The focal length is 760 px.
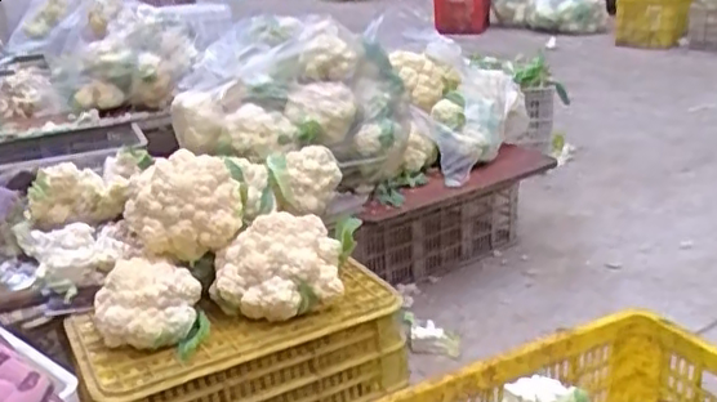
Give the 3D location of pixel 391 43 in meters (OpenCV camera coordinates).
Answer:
(0.104, -0.500, 2.403)

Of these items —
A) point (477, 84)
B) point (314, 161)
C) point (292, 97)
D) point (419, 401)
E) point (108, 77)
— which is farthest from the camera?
point (108, 77)

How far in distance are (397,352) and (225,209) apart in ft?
1.237

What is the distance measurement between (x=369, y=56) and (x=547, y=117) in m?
0.920

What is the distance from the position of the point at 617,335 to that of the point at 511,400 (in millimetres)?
251

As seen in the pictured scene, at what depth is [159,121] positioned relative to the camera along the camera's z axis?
2658 millimetres

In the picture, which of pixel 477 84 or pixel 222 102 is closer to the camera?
pixel 222 102

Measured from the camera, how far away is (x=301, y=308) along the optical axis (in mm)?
1198

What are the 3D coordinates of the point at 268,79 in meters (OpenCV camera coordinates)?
(-0.202, -0.274, 1.708)

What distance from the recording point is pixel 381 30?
8.141 ft

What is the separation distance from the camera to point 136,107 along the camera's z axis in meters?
2.624

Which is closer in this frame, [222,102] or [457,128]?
[222,102]

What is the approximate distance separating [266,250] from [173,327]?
18.5 centimetres

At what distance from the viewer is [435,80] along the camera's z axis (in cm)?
204.7

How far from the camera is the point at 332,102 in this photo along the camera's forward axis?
1687 millimetres

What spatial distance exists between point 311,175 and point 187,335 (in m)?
0.475

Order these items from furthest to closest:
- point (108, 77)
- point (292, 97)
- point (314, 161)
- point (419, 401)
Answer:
point (108, 77) → point (292, 97) → point (314, 161) → point (419, 401)

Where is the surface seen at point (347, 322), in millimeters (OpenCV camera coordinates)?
(-18, 198, 1232)

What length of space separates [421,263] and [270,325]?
30.03 inches

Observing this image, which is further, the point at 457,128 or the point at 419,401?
the point at 457,128

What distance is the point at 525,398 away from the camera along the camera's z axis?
1.024m

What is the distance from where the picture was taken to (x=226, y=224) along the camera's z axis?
125.5cm

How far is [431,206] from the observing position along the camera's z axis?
1747 millimetres
